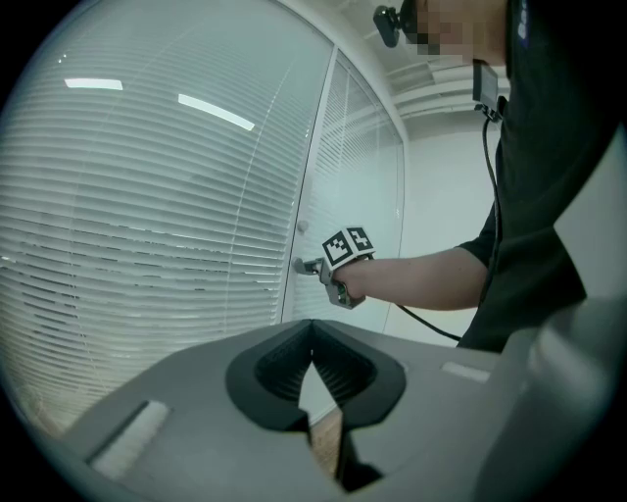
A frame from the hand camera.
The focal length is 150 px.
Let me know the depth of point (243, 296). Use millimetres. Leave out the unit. 321
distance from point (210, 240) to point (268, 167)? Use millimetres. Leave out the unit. 222
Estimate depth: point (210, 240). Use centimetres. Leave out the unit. 26.7
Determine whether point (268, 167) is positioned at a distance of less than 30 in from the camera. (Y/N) Y.
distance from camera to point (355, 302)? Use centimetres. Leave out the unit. 29.9
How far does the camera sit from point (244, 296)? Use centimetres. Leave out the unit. 32.3
